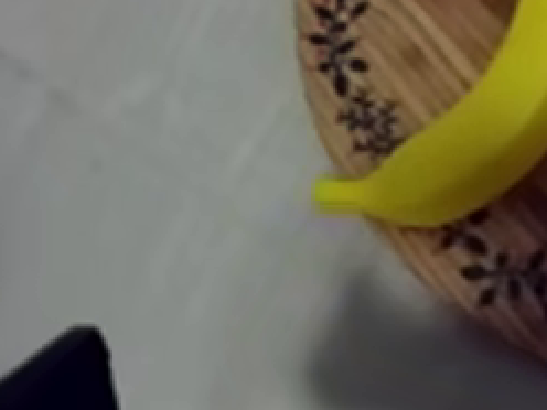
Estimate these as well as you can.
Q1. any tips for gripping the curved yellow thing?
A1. Grip gently around the middle

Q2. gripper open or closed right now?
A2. Can't tell, too little of it is visible

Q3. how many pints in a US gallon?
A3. There are 8 pints in a US gallon.

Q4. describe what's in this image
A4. A yellow banana rests on a round wooden board with a dark leafy pattern, on a pale grey surface, with a dark shape in the bottom left corner.

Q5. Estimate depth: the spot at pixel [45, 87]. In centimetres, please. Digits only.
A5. 40.6

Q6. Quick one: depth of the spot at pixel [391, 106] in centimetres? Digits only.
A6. 31.0

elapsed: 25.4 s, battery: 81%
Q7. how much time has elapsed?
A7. 25.4 s

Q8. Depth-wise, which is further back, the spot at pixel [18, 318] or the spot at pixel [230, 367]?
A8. spot at pixel [18, 318]

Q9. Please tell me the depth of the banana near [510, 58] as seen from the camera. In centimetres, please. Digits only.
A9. 26.2

